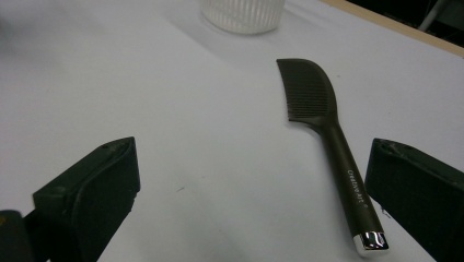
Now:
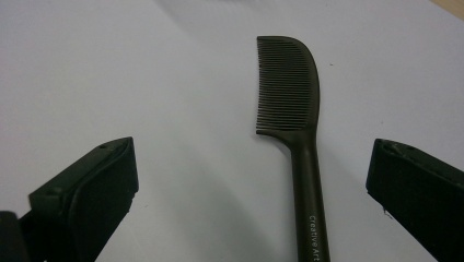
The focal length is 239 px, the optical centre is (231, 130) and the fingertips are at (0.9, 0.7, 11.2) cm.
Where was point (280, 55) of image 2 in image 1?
[297, 69]
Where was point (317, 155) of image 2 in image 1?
[343, 132]
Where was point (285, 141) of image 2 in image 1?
[312, 125]
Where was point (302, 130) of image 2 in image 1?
[326, 115]
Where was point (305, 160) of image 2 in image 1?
[333, 134]
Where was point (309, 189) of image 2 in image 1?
[341, 153]
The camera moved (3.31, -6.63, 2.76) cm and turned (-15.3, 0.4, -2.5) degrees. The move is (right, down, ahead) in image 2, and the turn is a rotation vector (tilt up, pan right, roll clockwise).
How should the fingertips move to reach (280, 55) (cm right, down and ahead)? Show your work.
Match in image 1: (297, 69)
Lens distortion: small
Without the rotation = (297, 69) rotated by (15.3, -0.4, 2.5) degrees = (307, -2)
Shift in y = -2 − 55 = -57 px
Pixels from centre = -2 − 130 = -132 px
Depth = (focal length × move down − pixels from centre × move ahead) / shift = (239 × (-6.63) − (-132) × 2.76) / (-57) = (-1584.57 − (-364.32)) / (-57) = -1220.25 / (-57) = 21.4 cm
Right of the camera = (x − centre x) × depth / focal length = (280 − 231) × 21.4 / 239 = 4.4 cm
Down from the camera = (y − centre y) × depth / focal length = (55 − 130) × 21.4 / 239 = -6.7 cm
Offset = (right, down, depth) − fingertips = (4.4, -6.7, 21.4) − (0.9, 0.7, 11.2) = (3.5, -7.4, 10.2) cm
Between the fingers? no
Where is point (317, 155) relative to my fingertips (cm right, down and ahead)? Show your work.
Match in image 1: (343, 132)
Lens distortion: small
Without the rotation = (343, 132) rotated by (15.3, -0.4, 2.5) degrees = (346, 72)
Shift in y = 72 − 155 = -83 px
Pixels from centre = 72 − 130 = -58 px
Depth = (focal length × move down − pixels from centre × move ahead) / shift = (239 × (-6.63) − (-58) × 2.76) / (-83) = (-1584.57 − (-160.08)) / (-83) = -1424.49 / (-83) = 17.2 cm
Right of the camera = (x − centre x) × depth / focal length = (317 − 231) × 17.2 / 239 = 6.2 cm
Down from the camera = (y − centre y) × depth / focal length = (155 − 130) × 17.2 / 239 = 1.8 cm
Offset = (right, down, depth) − fingertips = (6.2, 1.8, 17.2) − (0.9, 0.7, 11.2) = (5.3, 1.1, 6.0) cm
Between the fingers? no
